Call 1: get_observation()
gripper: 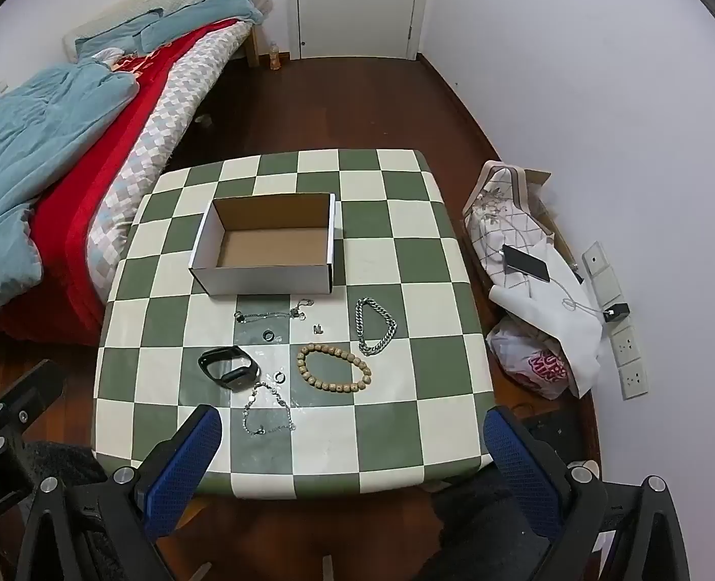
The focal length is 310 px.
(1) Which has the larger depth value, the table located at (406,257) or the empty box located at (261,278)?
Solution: the table
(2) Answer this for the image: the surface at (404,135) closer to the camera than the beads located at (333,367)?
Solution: no
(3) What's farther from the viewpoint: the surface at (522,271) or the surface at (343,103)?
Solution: the surface at (343,103)
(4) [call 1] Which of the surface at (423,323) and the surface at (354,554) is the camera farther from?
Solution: the surface at (354,554)
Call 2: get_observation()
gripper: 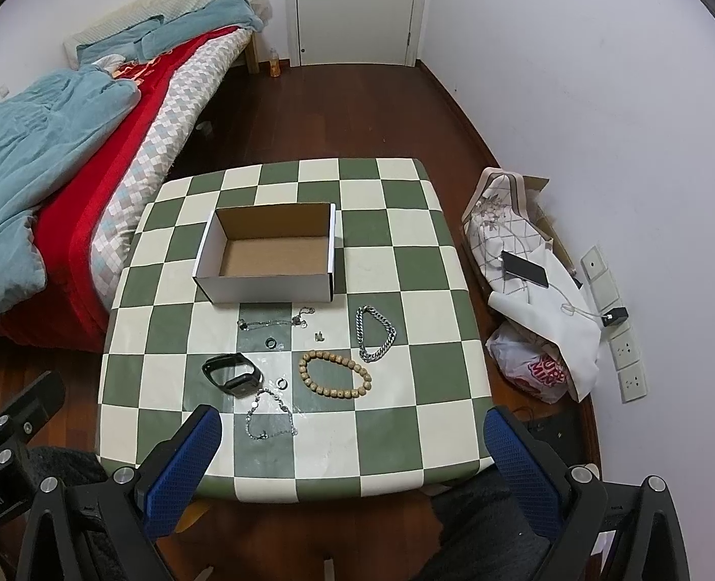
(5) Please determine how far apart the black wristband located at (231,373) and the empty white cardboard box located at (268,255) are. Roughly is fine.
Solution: 19 cm
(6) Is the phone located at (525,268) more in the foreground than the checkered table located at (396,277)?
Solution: no
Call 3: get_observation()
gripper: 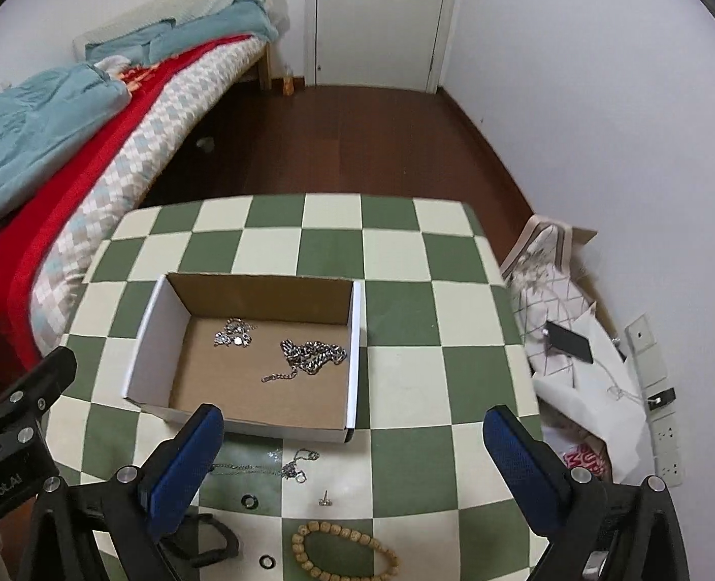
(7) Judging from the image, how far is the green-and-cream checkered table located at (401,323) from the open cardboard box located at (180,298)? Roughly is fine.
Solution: 23 cm
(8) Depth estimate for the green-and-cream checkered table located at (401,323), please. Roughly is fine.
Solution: 32 cm
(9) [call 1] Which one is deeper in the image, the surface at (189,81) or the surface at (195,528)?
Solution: the surface at (189,81)
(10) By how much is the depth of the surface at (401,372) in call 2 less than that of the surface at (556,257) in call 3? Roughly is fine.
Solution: 32 cm
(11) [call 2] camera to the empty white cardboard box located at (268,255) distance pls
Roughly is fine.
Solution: 46 cm
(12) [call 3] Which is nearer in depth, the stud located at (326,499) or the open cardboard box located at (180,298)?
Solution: the stud
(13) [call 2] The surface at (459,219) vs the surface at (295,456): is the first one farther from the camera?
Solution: yes
